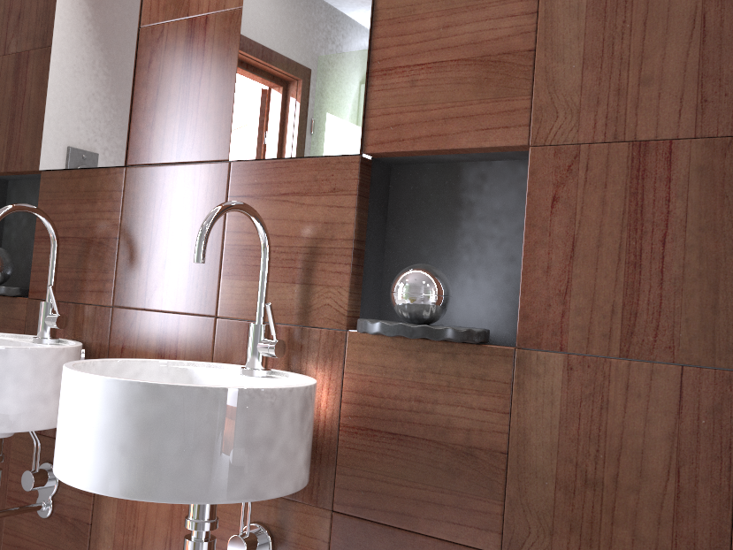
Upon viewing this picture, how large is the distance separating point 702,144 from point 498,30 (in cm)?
38

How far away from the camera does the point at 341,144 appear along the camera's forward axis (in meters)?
1.43

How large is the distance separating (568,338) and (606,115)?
0.34 meters

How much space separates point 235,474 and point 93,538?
77 cm

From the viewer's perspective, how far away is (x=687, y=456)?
1.09 meters

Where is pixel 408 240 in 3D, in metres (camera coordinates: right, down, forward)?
(0.08, -0.07, 1.48)

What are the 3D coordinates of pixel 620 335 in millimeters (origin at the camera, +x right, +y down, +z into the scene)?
(366, 87, 1147)

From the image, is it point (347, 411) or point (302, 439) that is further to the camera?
point (347, 411)

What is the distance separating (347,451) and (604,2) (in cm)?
84

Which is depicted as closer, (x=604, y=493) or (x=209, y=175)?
(x=604, y=493)

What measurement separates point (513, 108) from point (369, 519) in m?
0.73

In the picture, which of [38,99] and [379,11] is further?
[38,99]

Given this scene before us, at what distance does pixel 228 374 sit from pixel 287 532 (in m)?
0.31

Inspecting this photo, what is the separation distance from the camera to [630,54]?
1169 millimetres

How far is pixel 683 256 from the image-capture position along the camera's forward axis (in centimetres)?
111

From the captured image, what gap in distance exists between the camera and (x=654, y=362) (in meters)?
1.12

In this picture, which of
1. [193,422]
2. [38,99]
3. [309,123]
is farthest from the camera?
[38,99]

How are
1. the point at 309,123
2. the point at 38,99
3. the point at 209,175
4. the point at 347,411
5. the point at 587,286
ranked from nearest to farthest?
1. the point at 587,286
2. the point at 347,411
3. the point at 309,123
4. the point at 209,175
5. the point at 38,99

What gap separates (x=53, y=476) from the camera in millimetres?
1784

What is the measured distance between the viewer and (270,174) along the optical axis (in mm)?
1524

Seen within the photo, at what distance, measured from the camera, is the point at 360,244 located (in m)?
1.43

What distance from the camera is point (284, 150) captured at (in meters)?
1.50

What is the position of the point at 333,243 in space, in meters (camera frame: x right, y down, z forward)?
(-0.06, -0.06, 1.43)
